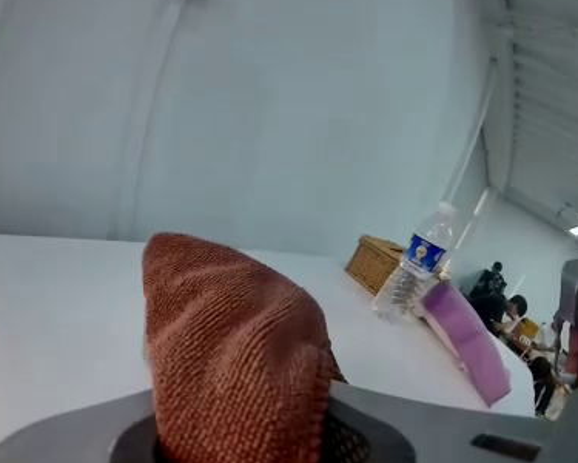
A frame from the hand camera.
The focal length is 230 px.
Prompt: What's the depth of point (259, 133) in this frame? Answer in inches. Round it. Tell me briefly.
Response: In this image, the depth of point (259, 133) is roughly 20in.

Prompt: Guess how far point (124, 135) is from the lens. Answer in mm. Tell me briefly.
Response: The range from the camera to point (124, 135) is 330mm.

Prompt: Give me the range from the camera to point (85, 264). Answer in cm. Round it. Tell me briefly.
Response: Relative to the camera, point (85, 264) sits at a depth of 24cm.

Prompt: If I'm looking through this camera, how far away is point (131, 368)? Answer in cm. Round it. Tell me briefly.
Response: Point (131, 368) has a depth from the camera of 15cm.

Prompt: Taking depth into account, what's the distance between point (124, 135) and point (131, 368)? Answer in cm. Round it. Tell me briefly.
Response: In the real scene, point (124, 135) and point (131, 368) are separated by 37cm, point to point.

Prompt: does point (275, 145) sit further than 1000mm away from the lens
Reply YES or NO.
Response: NO

